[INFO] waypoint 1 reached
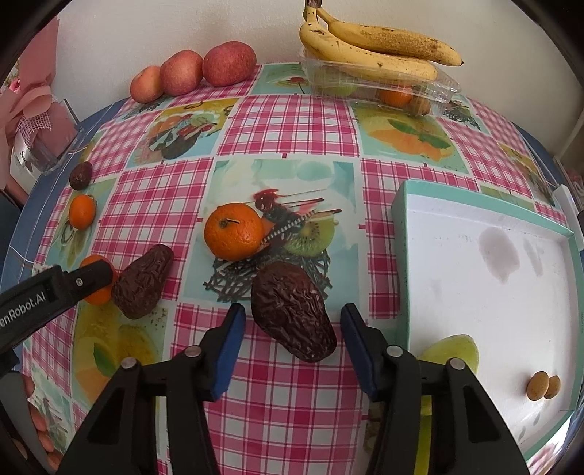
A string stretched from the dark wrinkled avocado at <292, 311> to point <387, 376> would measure 0.05 m.
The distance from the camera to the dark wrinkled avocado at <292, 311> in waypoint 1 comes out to 0.10 m.
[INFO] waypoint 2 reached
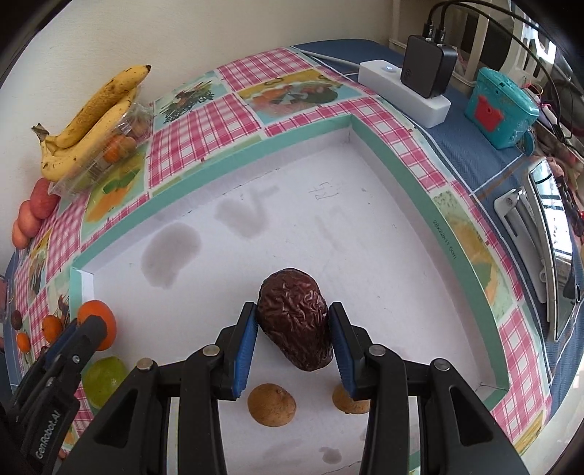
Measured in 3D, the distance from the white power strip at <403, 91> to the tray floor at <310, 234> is 0.19 m.
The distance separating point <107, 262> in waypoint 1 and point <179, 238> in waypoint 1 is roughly 0.06 m.
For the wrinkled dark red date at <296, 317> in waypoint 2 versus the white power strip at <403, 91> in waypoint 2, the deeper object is the white power strip.
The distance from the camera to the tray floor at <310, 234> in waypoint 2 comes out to 0.15 m.
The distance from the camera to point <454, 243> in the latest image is 0.11 m.
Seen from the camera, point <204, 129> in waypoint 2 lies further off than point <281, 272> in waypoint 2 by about 0.08 m.
